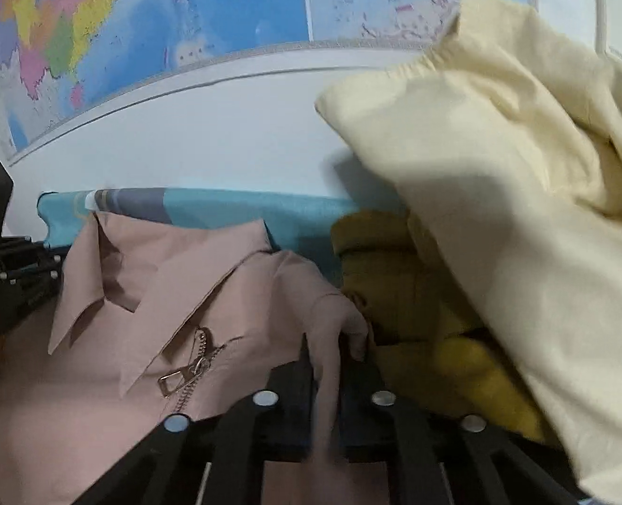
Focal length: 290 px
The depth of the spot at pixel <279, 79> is 16.6 cm.
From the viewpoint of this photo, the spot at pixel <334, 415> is 7.7 cm away.
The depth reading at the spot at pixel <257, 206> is 22.5 cm.
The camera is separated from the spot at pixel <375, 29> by 12.7 cm.
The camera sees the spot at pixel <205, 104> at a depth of 19.2 cm.
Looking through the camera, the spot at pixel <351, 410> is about 7.2 cm away.
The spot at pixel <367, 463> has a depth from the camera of 7.1 cm.
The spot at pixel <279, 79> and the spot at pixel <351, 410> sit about 18.5 cm from each other.
